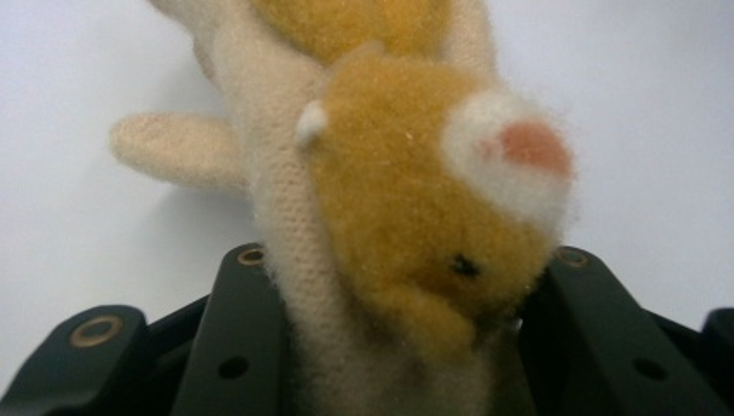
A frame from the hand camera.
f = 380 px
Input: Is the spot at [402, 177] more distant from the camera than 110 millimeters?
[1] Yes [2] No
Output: [2]
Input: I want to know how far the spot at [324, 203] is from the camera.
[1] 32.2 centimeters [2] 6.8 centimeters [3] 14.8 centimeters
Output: [2]
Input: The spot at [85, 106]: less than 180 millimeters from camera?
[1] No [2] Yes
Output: [2]
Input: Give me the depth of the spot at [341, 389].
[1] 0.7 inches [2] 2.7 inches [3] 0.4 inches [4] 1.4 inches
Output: [2]
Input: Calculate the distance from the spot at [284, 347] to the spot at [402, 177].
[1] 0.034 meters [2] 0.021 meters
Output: [1]
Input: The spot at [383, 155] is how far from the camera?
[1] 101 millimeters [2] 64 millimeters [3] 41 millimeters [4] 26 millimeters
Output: [2]
